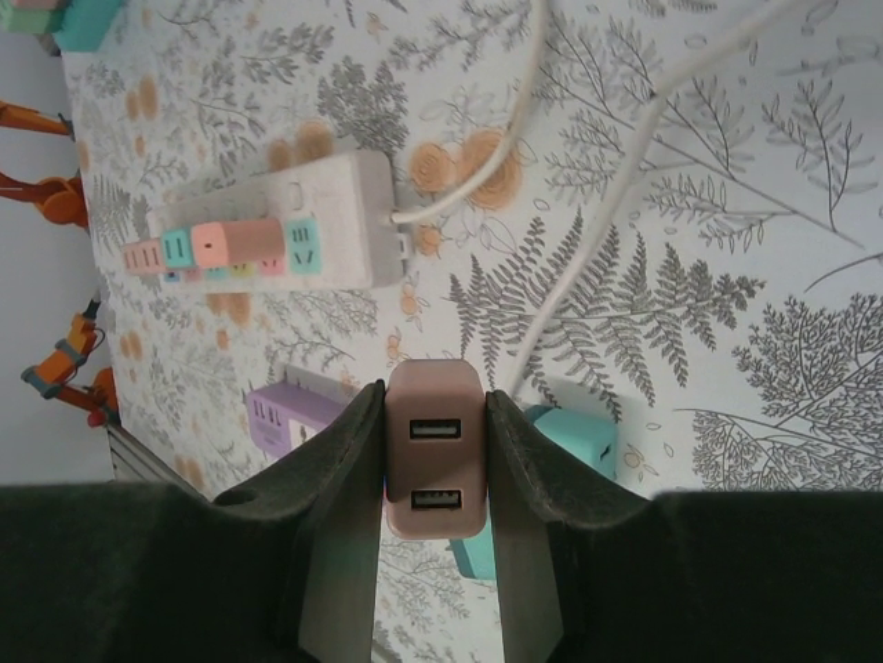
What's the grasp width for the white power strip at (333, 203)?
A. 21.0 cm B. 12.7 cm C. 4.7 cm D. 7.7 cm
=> D. 7.7 cm
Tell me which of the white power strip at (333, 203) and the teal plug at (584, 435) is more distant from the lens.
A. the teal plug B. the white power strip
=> B. the white power strip
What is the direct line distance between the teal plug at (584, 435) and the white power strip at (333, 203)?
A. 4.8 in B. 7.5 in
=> B. 7.5 in
